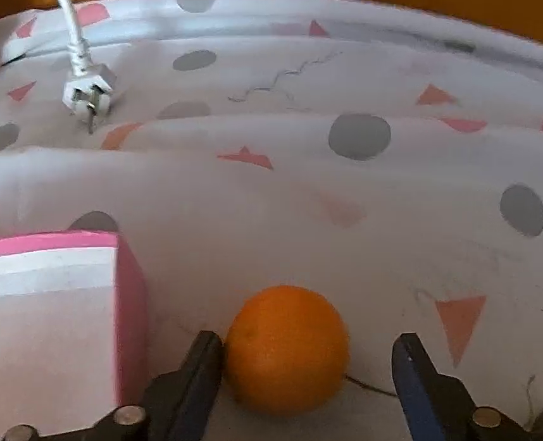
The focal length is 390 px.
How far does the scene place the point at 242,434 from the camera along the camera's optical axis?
114mm

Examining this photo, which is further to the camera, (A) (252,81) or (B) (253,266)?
(A) (252,81)

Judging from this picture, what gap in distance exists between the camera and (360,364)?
132mm

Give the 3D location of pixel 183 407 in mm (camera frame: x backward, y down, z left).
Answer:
(-78, 41, 20)

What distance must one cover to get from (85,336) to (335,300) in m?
0.097

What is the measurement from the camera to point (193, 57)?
253mm

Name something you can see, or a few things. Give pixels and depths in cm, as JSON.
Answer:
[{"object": "pink tray", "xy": [130, 303], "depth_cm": 12.0}]

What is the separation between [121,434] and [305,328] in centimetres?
5.8

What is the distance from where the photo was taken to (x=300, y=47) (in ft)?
0.833

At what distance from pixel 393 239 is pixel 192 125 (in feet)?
0.359

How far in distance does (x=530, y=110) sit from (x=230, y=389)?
0.265m

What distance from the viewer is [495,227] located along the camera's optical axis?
172mm

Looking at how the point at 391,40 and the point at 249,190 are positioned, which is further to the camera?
the point at 391,40

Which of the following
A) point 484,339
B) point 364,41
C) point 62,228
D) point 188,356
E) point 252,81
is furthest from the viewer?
point 364,41

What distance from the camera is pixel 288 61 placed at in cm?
24.4

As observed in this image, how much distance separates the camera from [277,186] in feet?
0.563

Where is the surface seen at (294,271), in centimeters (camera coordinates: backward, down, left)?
(-15.3, 2.0, -0.9)

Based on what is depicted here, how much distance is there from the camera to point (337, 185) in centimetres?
17.8
